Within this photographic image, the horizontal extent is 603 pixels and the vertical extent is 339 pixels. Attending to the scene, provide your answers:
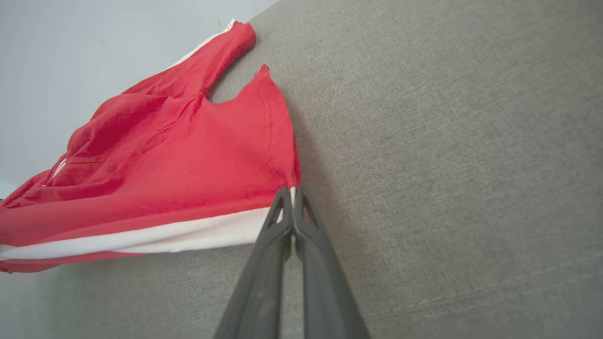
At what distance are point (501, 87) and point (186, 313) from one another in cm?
23.9

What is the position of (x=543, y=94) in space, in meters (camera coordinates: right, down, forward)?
(0.123, -0.047, 0.111)

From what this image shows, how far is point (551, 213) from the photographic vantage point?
9.4 centimetres

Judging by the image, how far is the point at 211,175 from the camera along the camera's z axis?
0.193 meters

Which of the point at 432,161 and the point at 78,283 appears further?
the point at 78,283

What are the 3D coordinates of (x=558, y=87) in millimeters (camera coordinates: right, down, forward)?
(130, -51, 109)

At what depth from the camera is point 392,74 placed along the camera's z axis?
15.8 cm

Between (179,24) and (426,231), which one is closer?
(426,231)

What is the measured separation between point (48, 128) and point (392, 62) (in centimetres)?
103.8

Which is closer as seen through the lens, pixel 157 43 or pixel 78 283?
pixel 78 283

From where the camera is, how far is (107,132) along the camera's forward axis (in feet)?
0.916

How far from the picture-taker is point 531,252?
0.304 ft

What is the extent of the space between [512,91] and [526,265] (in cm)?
9.0

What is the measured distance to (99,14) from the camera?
0.499 metres

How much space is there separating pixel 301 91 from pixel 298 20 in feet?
0.427

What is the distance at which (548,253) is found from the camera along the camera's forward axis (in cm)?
9.0

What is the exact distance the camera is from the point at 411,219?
11.8cm

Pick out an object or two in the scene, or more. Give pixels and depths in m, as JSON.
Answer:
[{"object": "garment", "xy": [188, 155], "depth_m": 0.221}]
